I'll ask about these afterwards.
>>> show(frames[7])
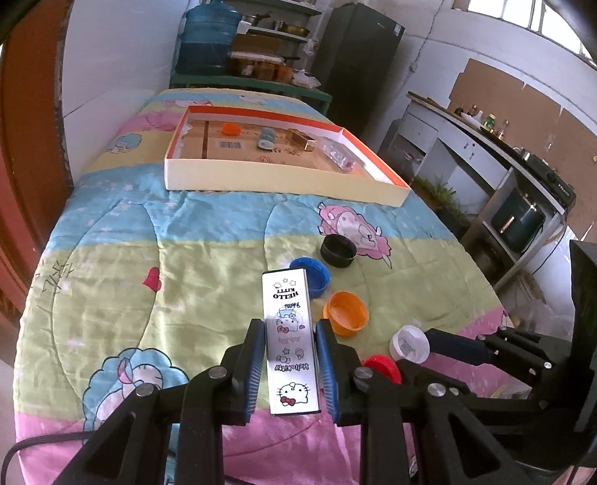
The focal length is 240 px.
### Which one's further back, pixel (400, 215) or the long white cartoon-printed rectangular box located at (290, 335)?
pixel (400, 215)

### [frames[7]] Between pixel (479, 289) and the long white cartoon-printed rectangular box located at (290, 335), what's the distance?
about 27.3 cm

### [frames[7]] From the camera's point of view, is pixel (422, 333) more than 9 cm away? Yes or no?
yes

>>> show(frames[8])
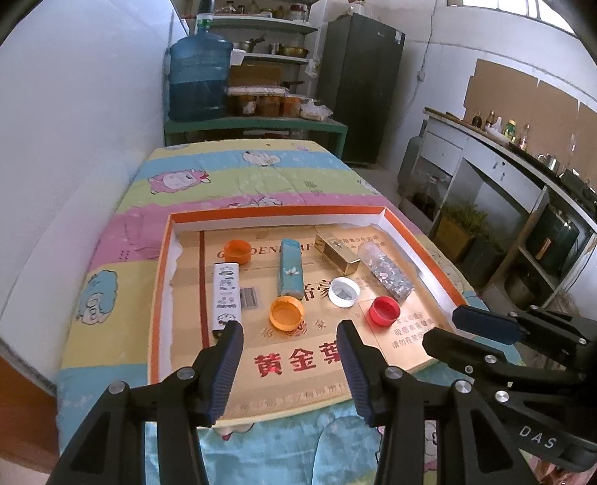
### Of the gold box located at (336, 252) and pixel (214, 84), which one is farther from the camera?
pixel (214, 84)

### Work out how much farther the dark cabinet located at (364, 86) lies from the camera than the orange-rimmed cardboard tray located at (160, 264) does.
about 153.5 cm

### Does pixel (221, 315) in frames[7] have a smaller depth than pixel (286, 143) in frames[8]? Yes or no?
yes

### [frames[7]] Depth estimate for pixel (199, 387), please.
about 6.4 cm

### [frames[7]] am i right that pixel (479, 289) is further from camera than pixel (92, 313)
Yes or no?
yes

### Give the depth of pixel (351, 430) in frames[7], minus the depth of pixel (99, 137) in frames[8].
-15.4 cm

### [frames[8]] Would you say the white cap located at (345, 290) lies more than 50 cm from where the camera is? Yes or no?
no

